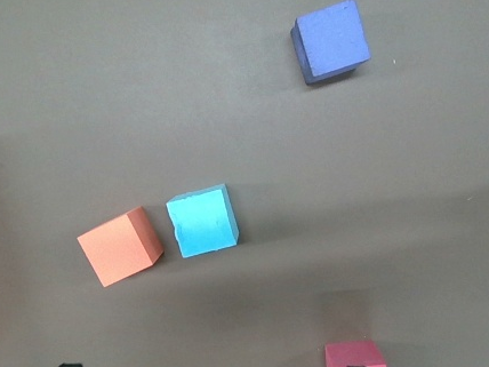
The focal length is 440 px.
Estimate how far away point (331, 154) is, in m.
0.501
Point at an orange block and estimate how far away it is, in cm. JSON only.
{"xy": [120, 248], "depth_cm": 45.8}
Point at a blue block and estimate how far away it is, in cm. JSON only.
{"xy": [328, 37], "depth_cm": 42.3}
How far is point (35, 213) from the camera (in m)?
0.516
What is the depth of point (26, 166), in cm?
50.7
